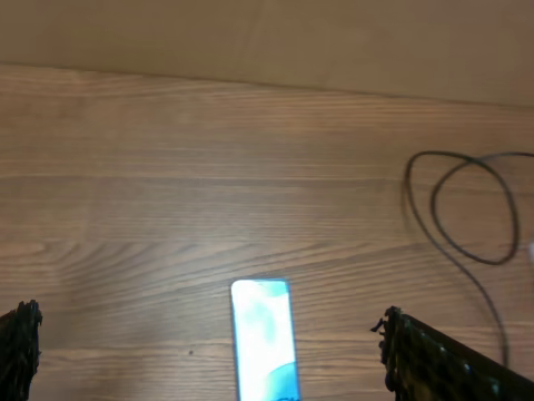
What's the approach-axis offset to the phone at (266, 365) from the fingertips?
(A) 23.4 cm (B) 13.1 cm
A

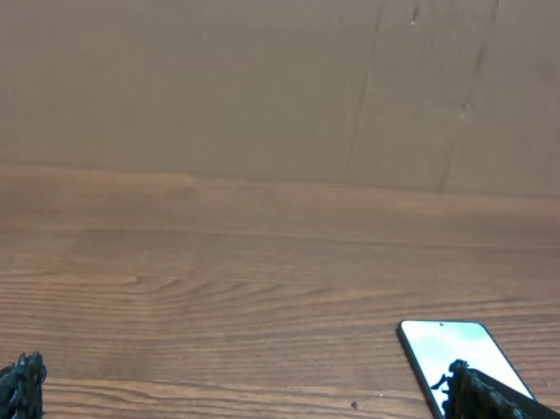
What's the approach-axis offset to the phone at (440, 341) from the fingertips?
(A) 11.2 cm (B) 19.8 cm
B

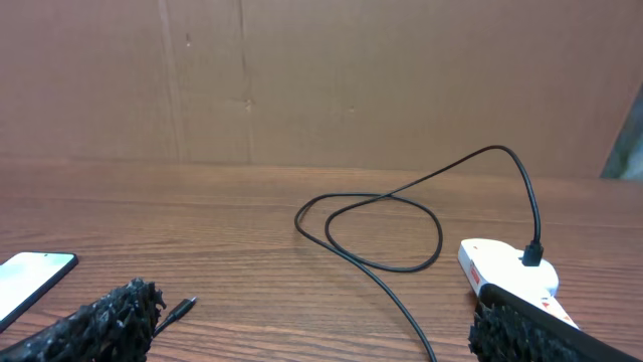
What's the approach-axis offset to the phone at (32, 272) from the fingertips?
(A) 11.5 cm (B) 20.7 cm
B

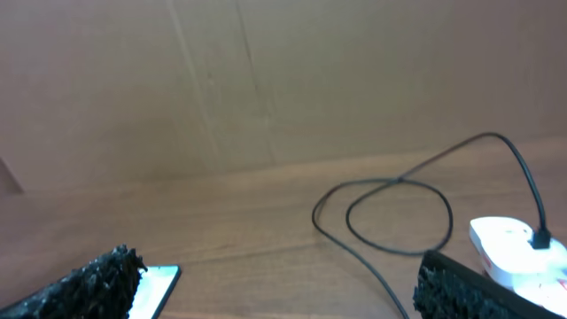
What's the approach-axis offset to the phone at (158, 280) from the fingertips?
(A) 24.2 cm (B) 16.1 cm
A

